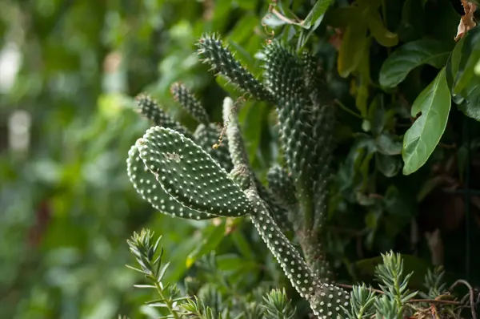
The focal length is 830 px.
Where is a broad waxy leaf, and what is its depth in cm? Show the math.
Location: (426, 123)
Opposite edges: (408, 174), (444, 68)
Span in pixels = √((444 - 408)² + (174 - 68)²) = 112 px
Physical span ≈ 7.9 cm
Depth = focal length · physical span / span in pixels = 830 · 7.9 / 112 = 58.5 cm
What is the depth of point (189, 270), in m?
0.79
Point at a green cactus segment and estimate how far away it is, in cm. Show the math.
Location: (293, 115)
Opposite edges: (278, 44), (309, 199)
Span in pixels = √((309 - 278)² + (199 - 44)²) = 158 px
Physical span ≈ 12.5 cm
Depth = focal length · physical span / span in pixels = 830 · 12.5 / 158 = 65.7 cm
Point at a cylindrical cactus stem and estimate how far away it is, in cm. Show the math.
Location: (230, 66)
Opposite edges: (200, 39), (273, 100)
Span in pixels = √((273 - 200)² + (100 - 39)²) = 95 px
Physical span ≈ 7.3 cm
Depth = focal length · physical span / span in pixels = 830 · 7.3 / 95 = 63.8 cm
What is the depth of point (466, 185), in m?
0.69
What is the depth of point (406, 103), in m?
0.68
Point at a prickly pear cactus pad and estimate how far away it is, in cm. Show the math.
Location: (190, 174)
Opposite edges: (143, 136), (244, 214)
Span in pixels = √((244 - 143)² + (214 - 136)²) = 128 px
Physical span ≈ 9.0 cm
Depth = focal length · physical span / span in pixels = 830 · 9.0 / 128 = 58.4 cm
